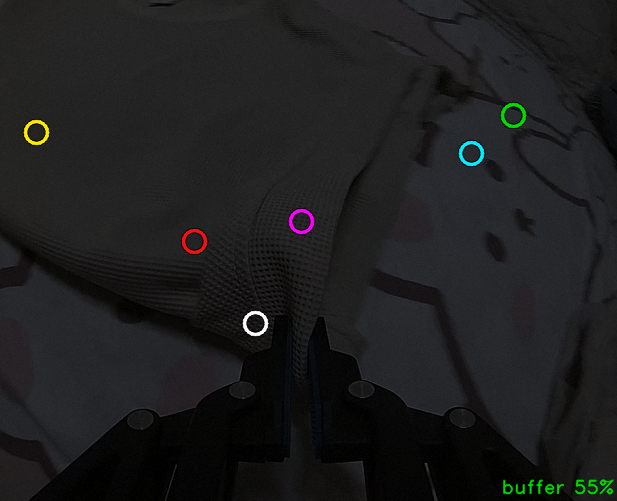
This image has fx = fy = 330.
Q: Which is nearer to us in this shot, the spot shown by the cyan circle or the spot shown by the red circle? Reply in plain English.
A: The spot shown by the red circle.
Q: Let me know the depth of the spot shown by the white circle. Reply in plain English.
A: Close to 4.9 in.
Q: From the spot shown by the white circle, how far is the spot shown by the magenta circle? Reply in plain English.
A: About 1.7 in, straight-line.
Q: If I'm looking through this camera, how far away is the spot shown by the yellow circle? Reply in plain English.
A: Approximately 6.1 in.
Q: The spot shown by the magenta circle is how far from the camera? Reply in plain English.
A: It's roughly 5.1 in from the lens.
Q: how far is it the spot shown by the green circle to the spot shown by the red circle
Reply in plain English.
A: That's roughly 13.8 in.
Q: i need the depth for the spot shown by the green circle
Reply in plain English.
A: Depth: 11.4 in.
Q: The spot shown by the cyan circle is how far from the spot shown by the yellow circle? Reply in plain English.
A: They're about 13.3 in apart.
